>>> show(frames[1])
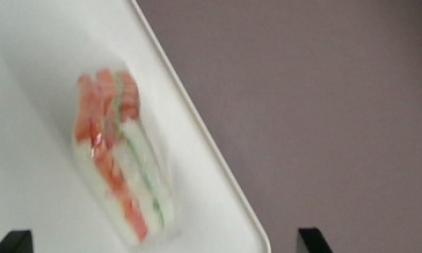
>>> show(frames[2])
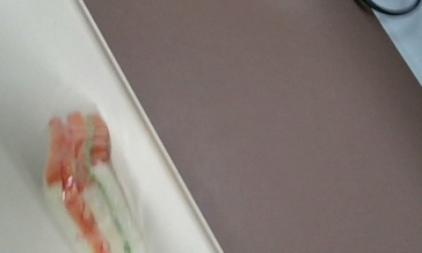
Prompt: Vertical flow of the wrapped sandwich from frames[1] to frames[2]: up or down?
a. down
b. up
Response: a.

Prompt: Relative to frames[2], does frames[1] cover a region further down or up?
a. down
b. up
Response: a.

